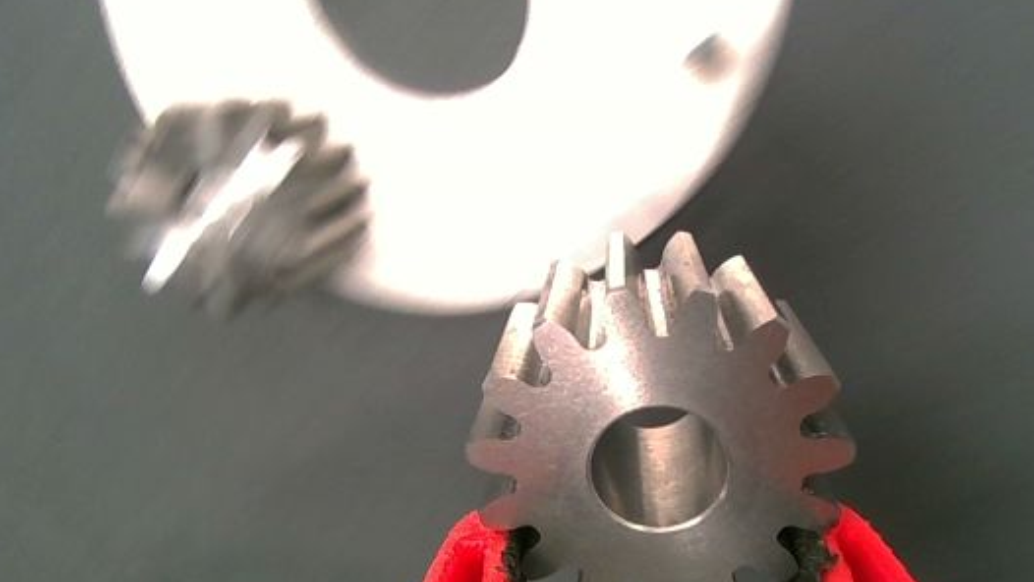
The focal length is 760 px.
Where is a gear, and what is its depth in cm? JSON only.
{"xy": [236, 191], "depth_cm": 14.1}
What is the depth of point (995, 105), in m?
0.144
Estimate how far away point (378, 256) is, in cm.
17.0
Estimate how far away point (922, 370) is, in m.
0.165
